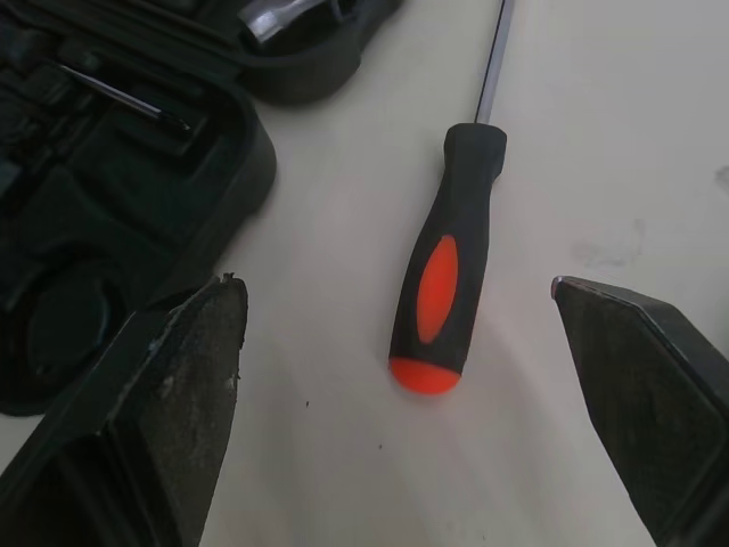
**From where this photo was taken, how far away is the loose screwdriver at 439,274 in centimeters? Number only.**
13.8

**How far off is the spot at 232,298 from whoever took this picture in centimeters? Number only.**
9.1

**What distance separates the spot at 598,382 from the camera in centimeters? Number only.**
8.1

**Please determine how far apart the spot at 594,378 and the loose screwdriver at 439,274 are. I need it in centimeters. Number only.**
6.2

**What's the camera's distance to the spot at 354,341 in centimeters? Number only.**
15.6

**Estimate depth: the spot at 594,378. I need it in centimeters. Number only.**
8.3

**How much deeper does the spot at 314,115 sit in the image than the spot at 656,449 in centimeters? Number only.**
12.9

**How far does the camera sit from the spot at 161,83 in centimeters? Number only.**
17.6

